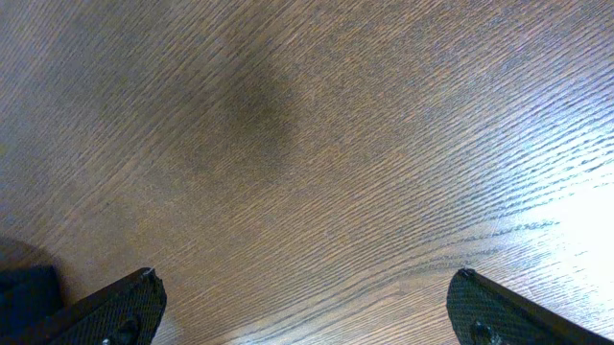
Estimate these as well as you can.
how far is the spot at x=369, y=287 from the spot at x=525, y=97 in real life
=> 14 cm
Could you estimate how far the spot at x=340, y=188 is from the camera?
=> 19 cm
What's the depth to the spot at x=369, y=287?
=> 21 cm
I'd like the distance from the camera to the spot at x=525, y=97.
=> 16 cm
Check: the spot at x=567, y=221 nearer than 28 cm to camera? Answer yes or no.
=> Yes
